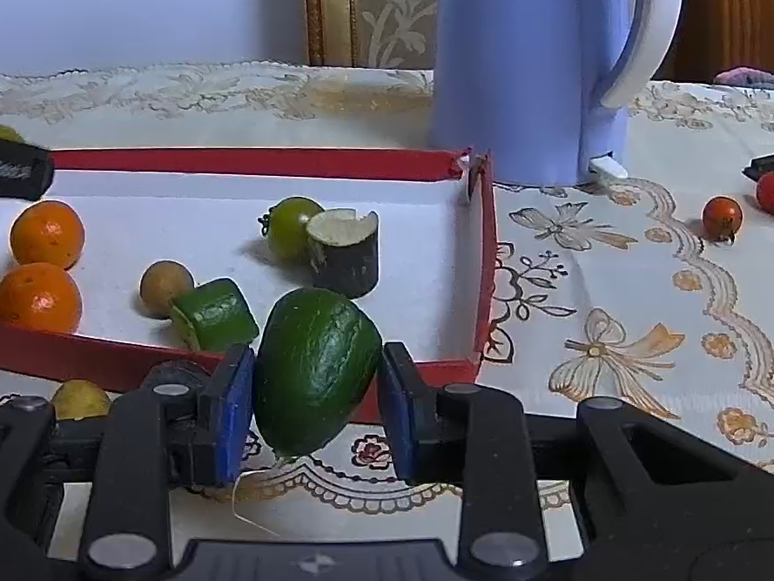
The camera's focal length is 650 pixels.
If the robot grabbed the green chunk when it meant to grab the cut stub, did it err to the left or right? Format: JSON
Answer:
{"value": "left"}
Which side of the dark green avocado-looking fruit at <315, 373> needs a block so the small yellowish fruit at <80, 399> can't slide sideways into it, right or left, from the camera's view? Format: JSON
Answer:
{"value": "left"}
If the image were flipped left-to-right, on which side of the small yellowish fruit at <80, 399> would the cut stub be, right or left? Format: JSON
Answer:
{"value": "left"}
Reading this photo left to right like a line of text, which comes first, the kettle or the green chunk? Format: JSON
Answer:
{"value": "the green chunk"}
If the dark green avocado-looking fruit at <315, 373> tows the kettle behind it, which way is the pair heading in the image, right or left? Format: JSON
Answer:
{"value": "left"}
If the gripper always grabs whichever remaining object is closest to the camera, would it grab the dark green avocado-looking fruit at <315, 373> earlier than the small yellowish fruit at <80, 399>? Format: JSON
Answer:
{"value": "yes"}
